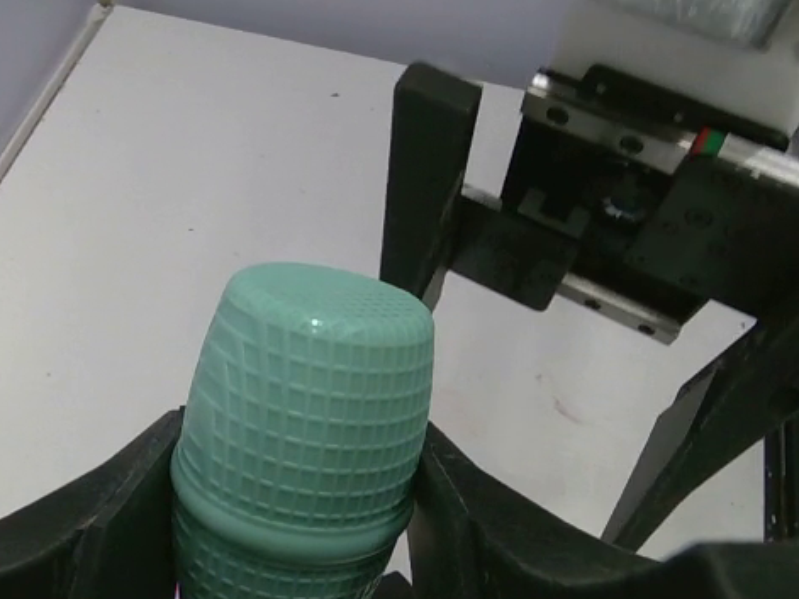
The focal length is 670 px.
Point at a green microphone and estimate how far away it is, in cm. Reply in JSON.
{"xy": [307, 411], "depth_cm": 10.4}
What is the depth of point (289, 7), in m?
0.725
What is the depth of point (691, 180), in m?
0.161
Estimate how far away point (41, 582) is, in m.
0.065
